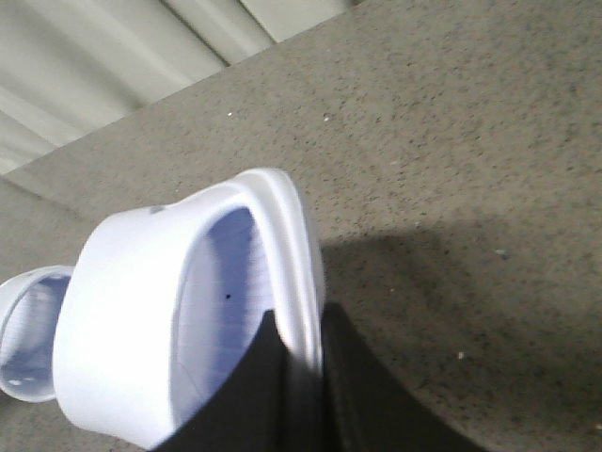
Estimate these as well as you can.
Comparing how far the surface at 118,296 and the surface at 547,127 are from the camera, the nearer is the surface at 118,296.
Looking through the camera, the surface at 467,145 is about 30.8 centimeters away.
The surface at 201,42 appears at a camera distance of 54.0 centimeters.
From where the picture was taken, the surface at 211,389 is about 14.4 centimeters away.
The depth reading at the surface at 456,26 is 37.0 centimeters.
